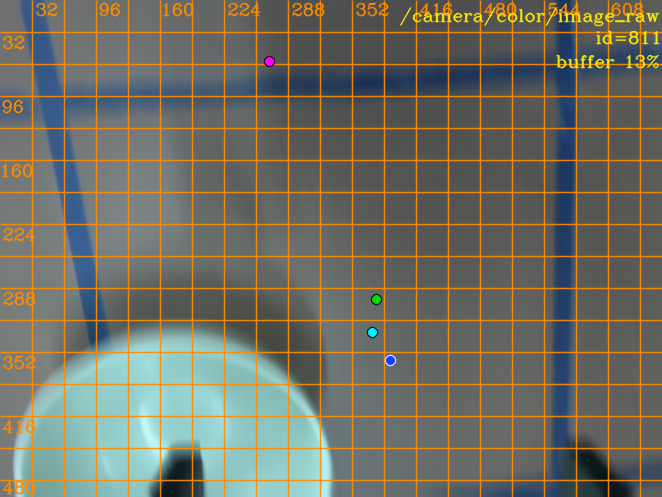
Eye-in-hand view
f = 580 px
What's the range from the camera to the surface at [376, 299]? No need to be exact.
303 millimeters

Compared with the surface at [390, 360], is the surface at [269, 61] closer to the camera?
yes

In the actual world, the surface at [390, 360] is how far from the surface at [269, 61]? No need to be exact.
164 millimeters

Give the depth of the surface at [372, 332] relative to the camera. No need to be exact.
307 millimeters

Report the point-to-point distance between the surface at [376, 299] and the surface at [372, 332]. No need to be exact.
18 millimeters

